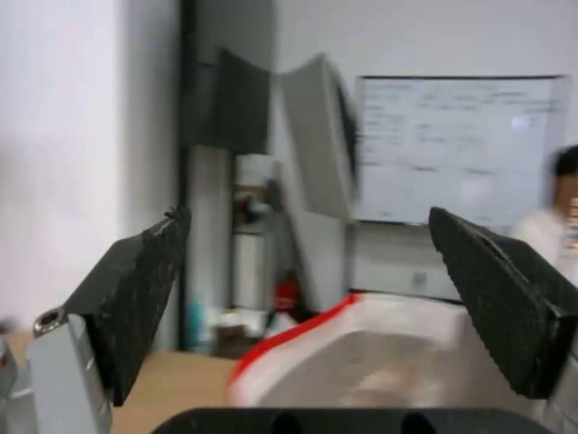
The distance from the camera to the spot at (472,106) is 8 feet.
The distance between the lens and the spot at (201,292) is 4 feet.
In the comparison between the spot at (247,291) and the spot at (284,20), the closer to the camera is the spot at (247,291).
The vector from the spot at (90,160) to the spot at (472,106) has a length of 9 feet.
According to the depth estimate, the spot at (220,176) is 4 feet from the camera.
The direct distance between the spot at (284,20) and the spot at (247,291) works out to 6 feet.
